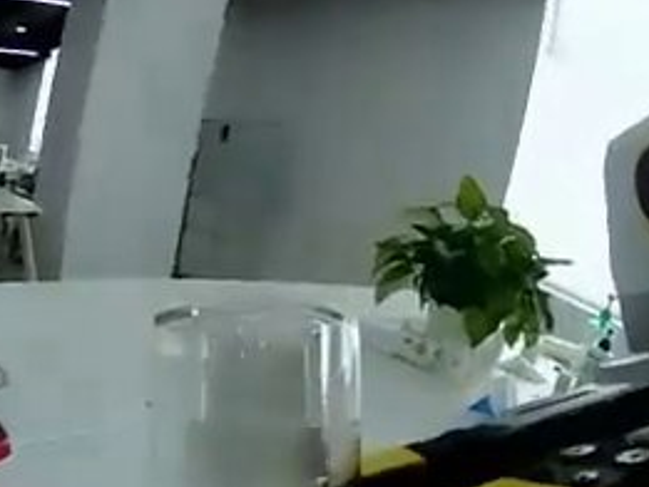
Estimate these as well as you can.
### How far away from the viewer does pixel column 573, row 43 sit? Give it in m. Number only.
2.27

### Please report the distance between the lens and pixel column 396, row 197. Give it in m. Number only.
2.79

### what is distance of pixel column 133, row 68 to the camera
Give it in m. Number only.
2.49

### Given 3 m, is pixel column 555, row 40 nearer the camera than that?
yes

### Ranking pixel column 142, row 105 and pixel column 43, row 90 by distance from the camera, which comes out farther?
pixel column 43, row 90

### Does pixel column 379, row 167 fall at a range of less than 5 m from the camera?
yes

